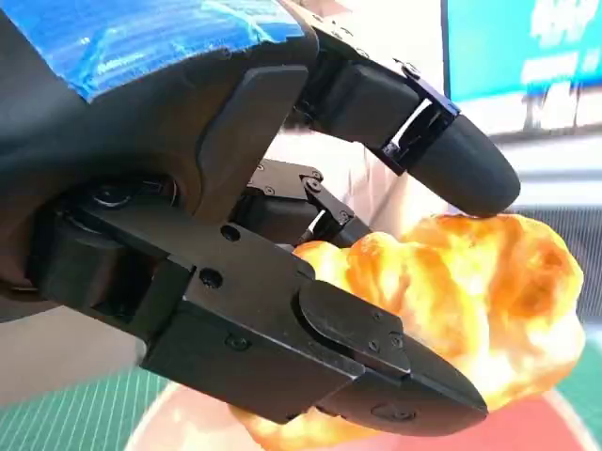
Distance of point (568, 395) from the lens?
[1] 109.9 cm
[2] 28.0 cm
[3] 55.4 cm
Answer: 2
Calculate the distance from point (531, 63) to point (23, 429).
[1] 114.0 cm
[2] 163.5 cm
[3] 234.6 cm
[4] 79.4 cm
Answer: 1
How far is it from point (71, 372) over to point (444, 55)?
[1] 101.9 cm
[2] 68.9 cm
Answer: 1
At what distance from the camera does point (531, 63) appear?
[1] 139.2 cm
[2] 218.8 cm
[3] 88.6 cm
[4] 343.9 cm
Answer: 3
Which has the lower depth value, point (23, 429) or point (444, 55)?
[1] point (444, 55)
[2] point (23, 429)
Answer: 2
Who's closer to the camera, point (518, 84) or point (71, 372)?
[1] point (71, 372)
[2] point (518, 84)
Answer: 1
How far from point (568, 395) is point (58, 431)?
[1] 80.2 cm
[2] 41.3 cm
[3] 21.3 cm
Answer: 2
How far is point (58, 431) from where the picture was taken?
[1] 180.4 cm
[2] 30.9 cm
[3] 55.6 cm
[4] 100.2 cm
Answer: 2
